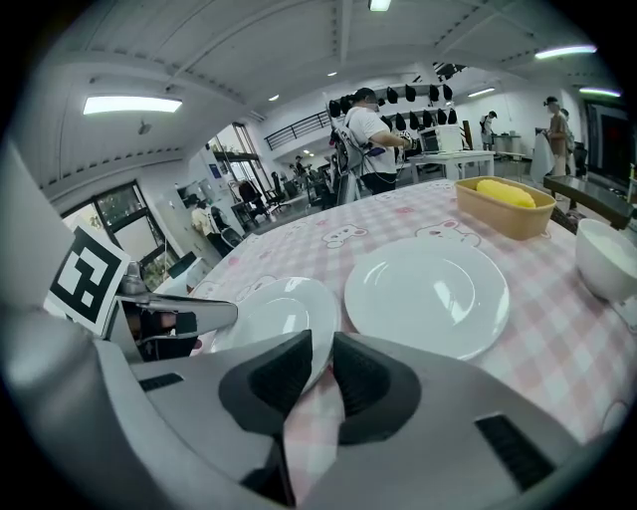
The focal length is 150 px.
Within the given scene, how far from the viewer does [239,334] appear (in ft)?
0.481

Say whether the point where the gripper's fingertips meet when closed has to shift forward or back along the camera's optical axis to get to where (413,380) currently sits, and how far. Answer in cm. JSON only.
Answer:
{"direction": "back", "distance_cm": 6.1}

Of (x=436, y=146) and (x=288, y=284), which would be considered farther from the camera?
(x=436, y=146)

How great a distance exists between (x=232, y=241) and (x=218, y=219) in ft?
1.428

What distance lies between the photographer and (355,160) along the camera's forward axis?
3.762ft

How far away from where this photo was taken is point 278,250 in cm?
34.5

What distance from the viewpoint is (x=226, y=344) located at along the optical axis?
5.45 inches

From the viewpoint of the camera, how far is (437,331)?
90 mm

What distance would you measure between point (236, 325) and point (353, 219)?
302mm

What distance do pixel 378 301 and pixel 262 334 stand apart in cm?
12.3

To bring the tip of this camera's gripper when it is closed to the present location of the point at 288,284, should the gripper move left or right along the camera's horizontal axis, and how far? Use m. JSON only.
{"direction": "left", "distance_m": 0.034}

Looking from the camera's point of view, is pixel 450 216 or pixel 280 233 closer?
pixel 450 216

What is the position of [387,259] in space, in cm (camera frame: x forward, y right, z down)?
(17.9, 8.1, 0.0)

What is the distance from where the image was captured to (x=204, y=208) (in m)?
1.955

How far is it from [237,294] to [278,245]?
165 millimetres

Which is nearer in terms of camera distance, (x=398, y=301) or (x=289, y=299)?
(x=398, y=301)

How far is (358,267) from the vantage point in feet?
0.593

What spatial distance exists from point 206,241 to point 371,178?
305.8 centimetres

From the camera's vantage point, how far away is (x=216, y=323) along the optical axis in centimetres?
13.4

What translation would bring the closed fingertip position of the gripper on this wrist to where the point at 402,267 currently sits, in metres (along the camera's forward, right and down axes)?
(0.055, 0.099, -0.044)

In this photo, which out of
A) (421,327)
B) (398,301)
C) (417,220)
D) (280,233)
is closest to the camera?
(421,327)

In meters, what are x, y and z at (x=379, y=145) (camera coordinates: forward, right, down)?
(1.031, 0.473, -0.938)

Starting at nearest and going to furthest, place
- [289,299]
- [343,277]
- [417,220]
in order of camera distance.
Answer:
[289,299] → [343,277] → [417,220]

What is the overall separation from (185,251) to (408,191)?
352.9 cm

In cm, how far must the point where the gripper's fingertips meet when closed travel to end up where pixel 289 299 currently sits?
6.3

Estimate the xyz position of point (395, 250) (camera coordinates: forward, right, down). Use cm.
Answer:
(18.2, 9.4, -1.1)

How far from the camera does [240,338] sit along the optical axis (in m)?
0.143
